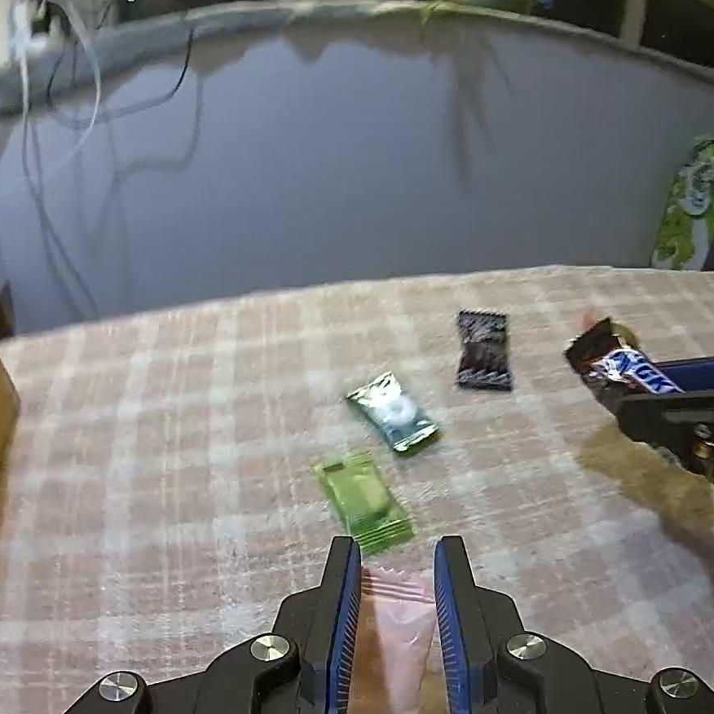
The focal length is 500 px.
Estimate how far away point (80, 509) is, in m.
0.183
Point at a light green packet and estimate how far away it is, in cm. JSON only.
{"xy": [364, 495], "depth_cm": 19.8}
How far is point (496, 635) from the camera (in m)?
0.086
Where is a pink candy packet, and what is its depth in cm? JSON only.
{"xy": [395, 654], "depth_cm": 11.1}
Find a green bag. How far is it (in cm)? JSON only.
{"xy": [695, 204], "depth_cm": 71.1}
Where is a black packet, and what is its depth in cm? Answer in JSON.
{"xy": [483, 363], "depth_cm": 25.1}
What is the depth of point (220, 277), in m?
0.703
